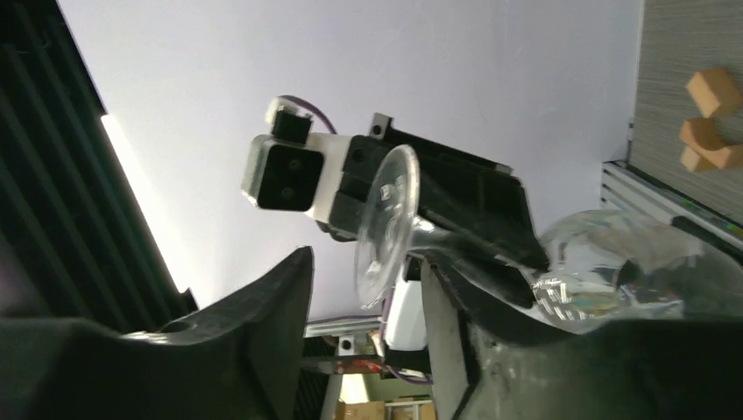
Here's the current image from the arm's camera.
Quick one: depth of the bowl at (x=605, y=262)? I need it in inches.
6.4 inches, roughly.

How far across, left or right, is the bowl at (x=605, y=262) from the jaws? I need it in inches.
It comes to 4.1 inches right.

